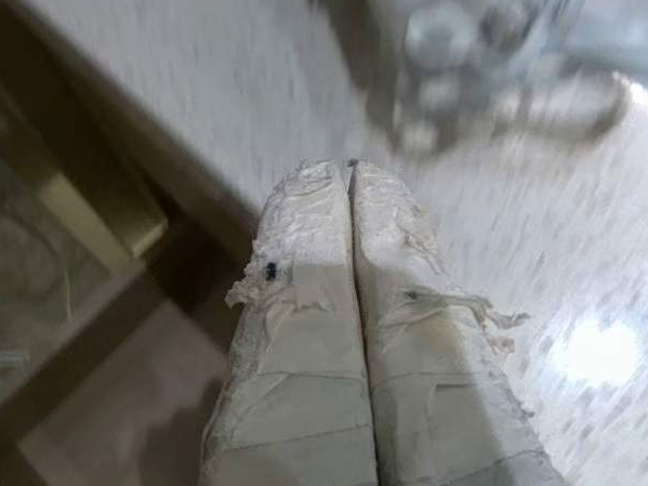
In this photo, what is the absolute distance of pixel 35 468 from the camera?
2.449 feet

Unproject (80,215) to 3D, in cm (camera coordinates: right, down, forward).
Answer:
(-26.9, -3.0, 76.2)

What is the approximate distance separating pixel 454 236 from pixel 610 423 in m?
0.076

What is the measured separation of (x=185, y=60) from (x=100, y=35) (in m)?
0.039

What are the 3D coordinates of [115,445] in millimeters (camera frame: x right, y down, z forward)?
(-225, 217, 750)

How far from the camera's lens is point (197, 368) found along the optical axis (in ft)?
2.525

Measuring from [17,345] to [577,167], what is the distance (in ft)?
3.001

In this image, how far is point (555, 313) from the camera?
23.6cm

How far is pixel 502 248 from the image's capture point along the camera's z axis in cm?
24.4

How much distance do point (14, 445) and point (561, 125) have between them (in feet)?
2.265

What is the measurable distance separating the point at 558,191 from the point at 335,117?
83mm

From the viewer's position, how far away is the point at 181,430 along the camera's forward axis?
2.467 feet

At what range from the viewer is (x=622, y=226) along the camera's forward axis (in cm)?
24.5

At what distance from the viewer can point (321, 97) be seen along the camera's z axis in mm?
266

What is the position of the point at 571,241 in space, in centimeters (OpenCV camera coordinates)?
(8.3, 0.0, 24.4)

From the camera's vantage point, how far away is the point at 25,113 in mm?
563

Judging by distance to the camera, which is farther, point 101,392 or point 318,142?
point 101,392

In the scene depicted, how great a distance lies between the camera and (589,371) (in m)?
0.230

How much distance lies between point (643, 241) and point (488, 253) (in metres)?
0.051
